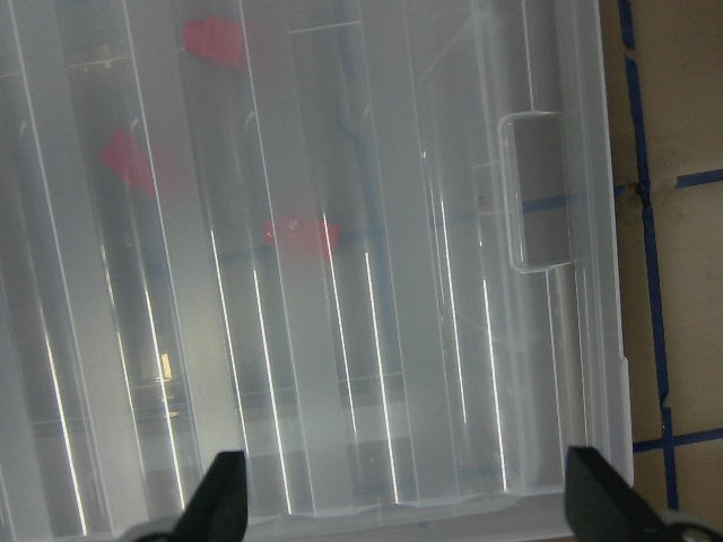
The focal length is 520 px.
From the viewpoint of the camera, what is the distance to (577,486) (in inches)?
5.42

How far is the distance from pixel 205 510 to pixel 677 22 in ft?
1.672

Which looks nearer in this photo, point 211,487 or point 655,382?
point 211,487

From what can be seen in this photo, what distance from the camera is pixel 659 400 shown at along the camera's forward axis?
0.478 metres

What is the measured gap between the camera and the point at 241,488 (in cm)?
14.1

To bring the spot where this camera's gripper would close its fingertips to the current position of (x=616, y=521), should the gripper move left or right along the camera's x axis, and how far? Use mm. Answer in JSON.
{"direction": "right", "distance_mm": 44}

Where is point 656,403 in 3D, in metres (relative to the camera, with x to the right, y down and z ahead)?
(0.265, 0.125, 0.478)

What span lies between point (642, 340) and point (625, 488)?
39.8 centimetres

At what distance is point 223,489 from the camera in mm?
124

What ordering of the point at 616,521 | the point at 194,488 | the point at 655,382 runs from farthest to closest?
the point at 655,382, the point at 194,488, the point at 616,521

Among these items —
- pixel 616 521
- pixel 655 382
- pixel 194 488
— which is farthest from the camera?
pixel 655 382

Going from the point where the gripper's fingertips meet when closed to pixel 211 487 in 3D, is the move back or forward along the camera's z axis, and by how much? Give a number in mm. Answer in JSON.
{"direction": "back", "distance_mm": 36}

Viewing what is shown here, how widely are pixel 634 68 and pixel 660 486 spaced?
381 millimetres

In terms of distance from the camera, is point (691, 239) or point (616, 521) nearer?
point (616, 521)

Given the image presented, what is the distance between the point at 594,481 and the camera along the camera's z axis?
126mm

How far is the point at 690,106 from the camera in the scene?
44.6cm

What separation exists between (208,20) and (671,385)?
1.640ft

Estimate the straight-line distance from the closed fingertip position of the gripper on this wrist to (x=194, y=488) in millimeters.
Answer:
314

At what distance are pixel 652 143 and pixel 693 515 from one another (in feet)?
1.145

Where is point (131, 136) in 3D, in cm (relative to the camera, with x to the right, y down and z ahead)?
(-17.8, -9.9, 39.2)

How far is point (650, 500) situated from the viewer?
1.607 ft

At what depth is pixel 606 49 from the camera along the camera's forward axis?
439 millimetres

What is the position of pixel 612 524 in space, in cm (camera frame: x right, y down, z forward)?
(5.5, 5.8, 11.7)

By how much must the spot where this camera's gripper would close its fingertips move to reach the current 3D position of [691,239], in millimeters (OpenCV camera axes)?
(275, -84, 301)

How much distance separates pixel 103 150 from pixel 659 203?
46.0 cm

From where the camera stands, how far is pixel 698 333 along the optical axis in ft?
1.545
